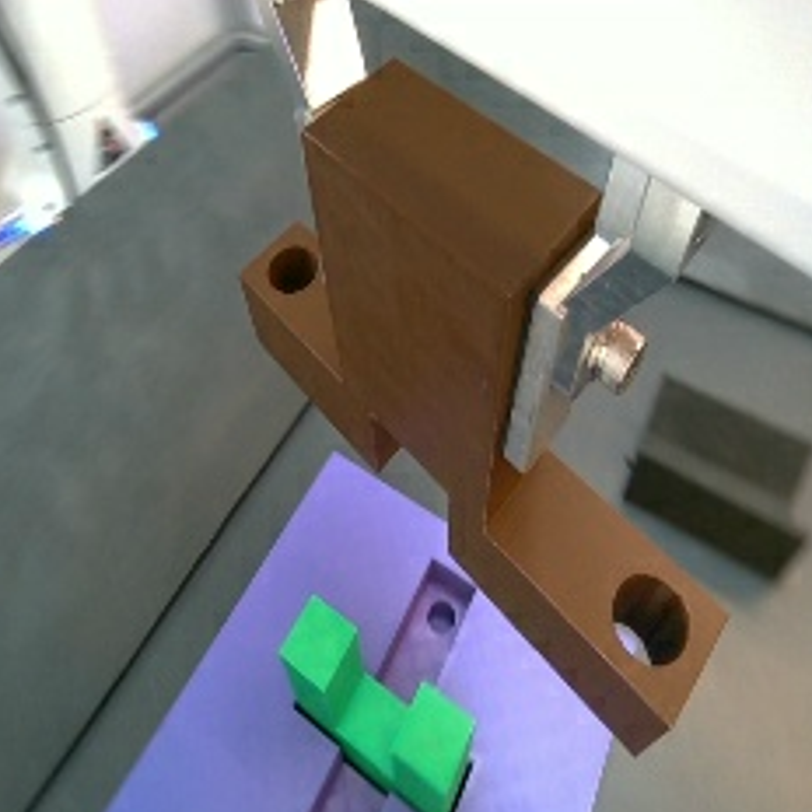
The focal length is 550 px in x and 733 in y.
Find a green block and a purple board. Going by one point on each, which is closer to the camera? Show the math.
Green block: at (432, 743), depth ≈ 26.2 cm
Purple board: at (229, 789), depth ≈ 30.5 cm
Compare the depths: 26.2 < 30.5
Closer: green block
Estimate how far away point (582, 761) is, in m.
0.305
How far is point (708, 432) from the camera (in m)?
0.452
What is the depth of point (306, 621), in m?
0.294
